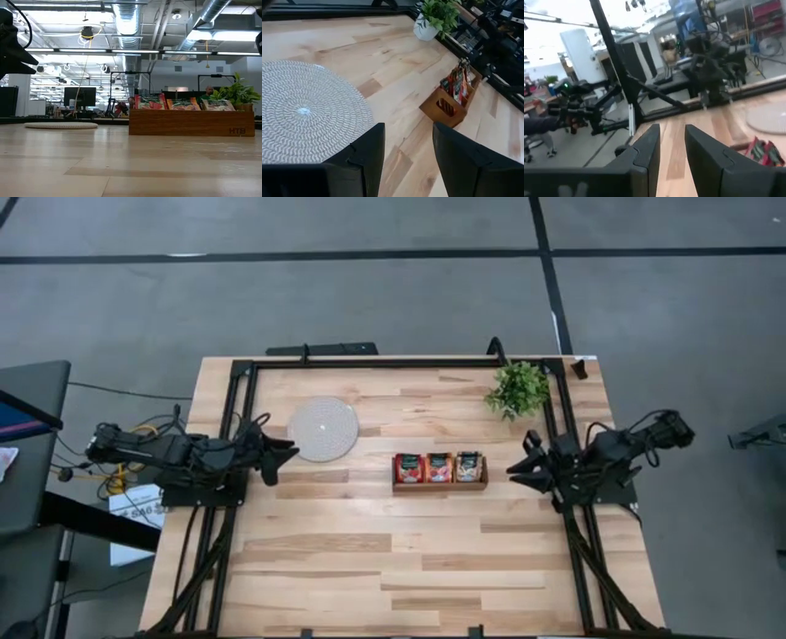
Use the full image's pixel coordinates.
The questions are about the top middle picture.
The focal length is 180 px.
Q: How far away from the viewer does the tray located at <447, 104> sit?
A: 340 mm
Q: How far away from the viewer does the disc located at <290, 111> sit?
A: 223 mm
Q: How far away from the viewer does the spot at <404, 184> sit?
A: 242 mm
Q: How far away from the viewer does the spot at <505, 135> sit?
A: 479 mm
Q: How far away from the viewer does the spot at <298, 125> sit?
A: 218 mm
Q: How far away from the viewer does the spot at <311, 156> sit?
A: 201 mm
